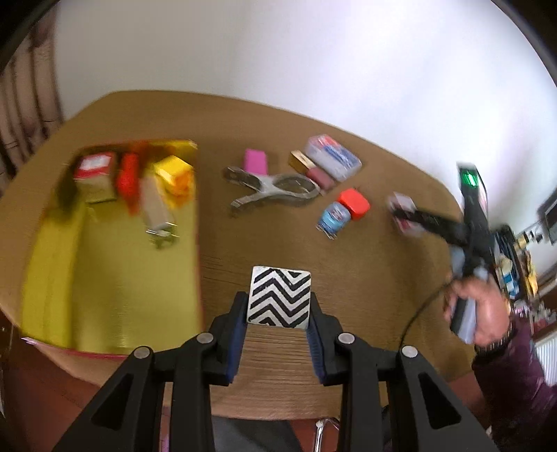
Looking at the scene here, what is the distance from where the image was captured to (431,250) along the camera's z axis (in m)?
0.32

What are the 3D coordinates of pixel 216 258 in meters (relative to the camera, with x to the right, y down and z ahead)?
(-0.063, 0.022, 0.219)

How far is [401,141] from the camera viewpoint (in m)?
0.48

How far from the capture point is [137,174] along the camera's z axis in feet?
0.73

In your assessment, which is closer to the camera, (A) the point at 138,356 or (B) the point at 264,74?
(A) the point at 138,356

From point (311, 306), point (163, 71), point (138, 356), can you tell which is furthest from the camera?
point (163, 71)

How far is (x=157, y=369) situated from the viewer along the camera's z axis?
60mm

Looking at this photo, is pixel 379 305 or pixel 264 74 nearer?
pixel 379 305

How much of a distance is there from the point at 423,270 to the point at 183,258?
13.63 inches

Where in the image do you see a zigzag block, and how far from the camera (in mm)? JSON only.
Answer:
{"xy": [279, 296], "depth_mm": 103}

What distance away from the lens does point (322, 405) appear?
0.549ft

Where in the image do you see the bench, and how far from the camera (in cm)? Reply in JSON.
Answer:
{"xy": [348, 250], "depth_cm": 27.6}

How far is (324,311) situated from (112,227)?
26.4cm

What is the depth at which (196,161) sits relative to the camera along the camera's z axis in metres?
0.29

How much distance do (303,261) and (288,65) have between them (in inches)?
17.51

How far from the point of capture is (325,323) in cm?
8.9

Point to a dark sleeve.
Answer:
[515, 376]

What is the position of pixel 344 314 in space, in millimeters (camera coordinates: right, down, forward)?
(79, 89, 228)

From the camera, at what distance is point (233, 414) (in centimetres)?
14.3

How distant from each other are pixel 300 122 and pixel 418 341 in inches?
19.36
